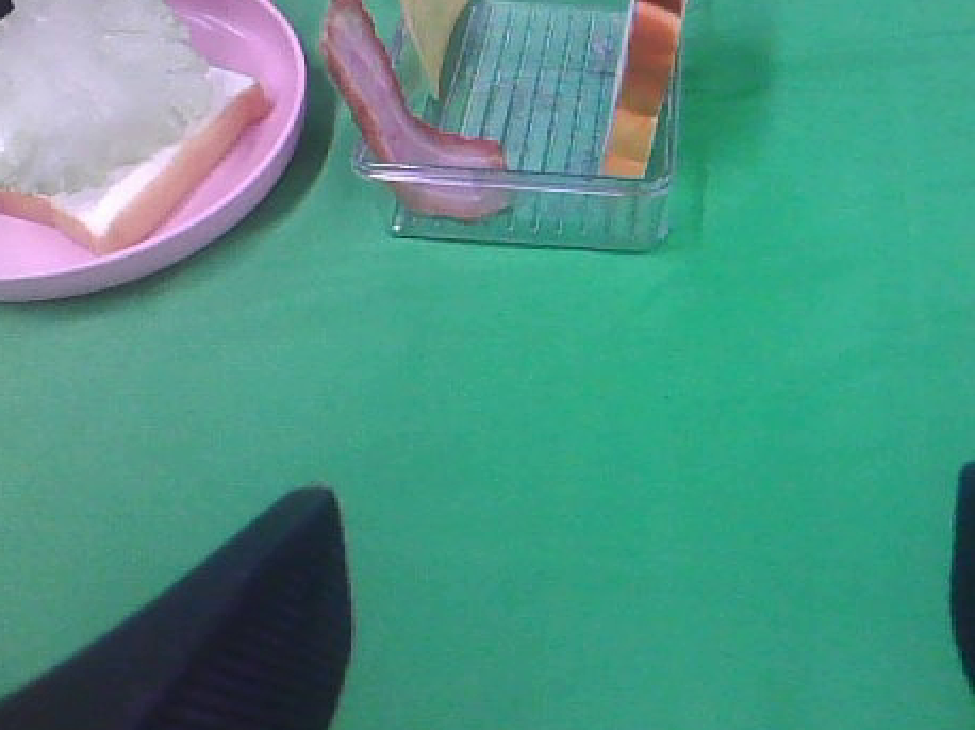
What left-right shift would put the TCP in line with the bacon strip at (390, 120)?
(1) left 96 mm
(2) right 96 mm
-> (1)
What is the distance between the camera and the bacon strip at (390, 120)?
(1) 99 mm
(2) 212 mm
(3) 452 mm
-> (3)
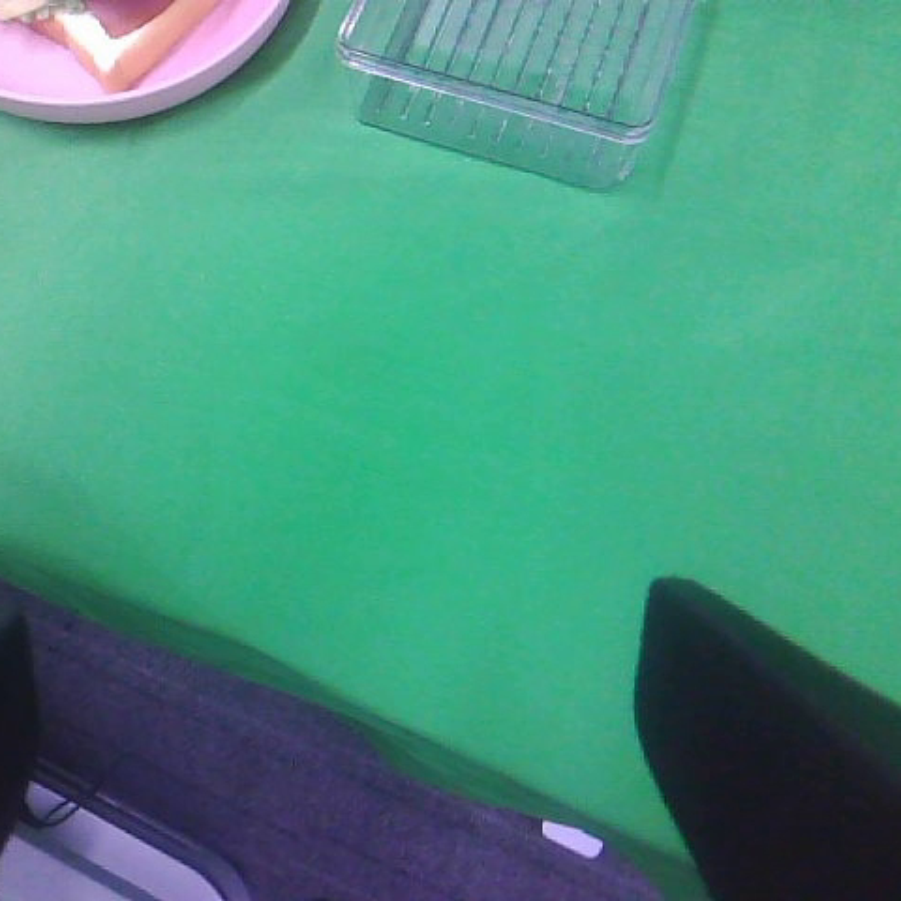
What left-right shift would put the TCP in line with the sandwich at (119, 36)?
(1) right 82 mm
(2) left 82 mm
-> (2)
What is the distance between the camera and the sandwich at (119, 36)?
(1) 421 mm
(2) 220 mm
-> (1)
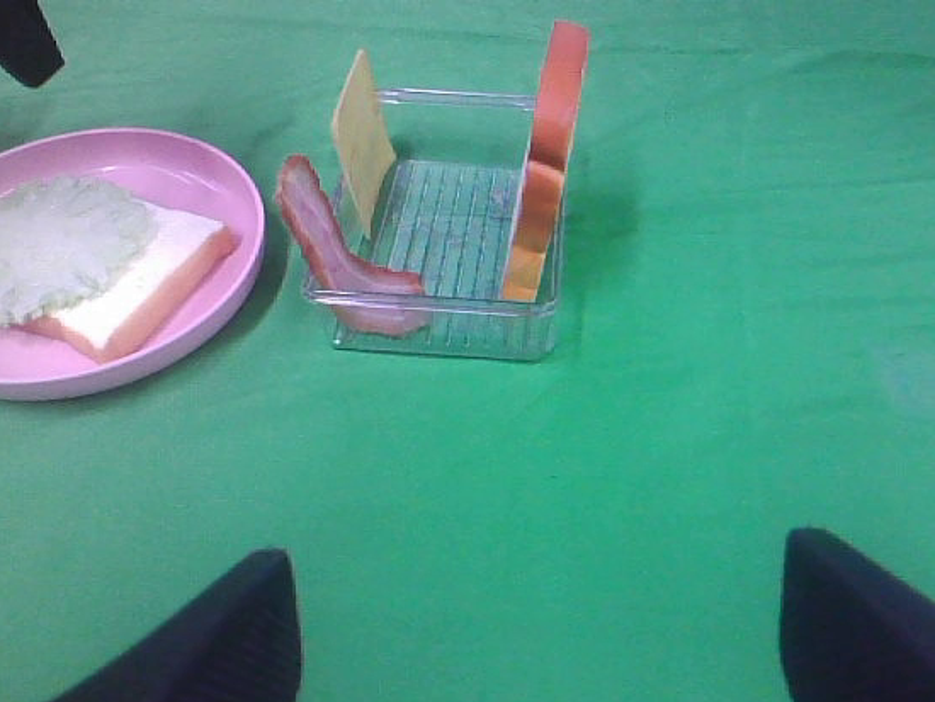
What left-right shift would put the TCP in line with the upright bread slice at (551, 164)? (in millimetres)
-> right 19 mm
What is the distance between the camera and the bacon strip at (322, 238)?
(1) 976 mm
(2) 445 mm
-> (2)
